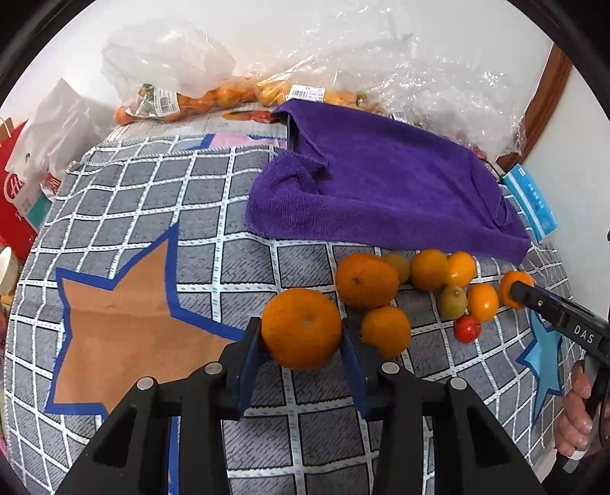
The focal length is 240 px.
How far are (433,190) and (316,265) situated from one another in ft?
0.635

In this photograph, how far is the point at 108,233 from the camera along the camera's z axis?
0.495 feet

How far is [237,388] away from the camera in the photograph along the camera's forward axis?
0.067m

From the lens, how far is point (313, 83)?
0.291 m

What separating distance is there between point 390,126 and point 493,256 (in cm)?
22.5

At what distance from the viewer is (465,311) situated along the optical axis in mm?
152

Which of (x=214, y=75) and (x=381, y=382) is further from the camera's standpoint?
(x=214, y=75)

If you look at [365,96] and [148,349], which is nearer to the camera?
[148,349]

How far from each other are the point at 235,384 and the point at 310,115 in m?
0.301

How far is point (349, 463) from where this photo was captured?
0.311 feet

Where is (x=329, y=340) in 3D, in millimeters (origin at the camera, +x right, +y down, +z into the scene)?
(13, 33, 98)

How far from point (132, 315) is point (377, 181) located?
0.250 meters

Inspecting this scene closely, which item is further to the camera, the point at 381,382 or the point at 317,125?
the point at 317,125

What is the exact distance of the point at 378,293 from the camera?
133mm

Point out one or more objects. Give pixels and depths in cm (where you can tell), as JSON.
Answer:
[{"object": "red paper bag", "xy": [15, 198]}, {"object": "big orange", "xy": [301, 323], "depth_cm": 9.8}, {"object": "grey checked cloth", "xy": [126, 213], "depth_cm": 16.5}]

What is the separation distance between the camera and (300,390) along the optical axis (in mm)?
118

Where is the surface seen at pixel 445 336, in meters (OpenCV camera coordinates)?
(0.114, 0.056, 0.153)

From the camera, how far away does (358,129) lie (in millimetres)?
276
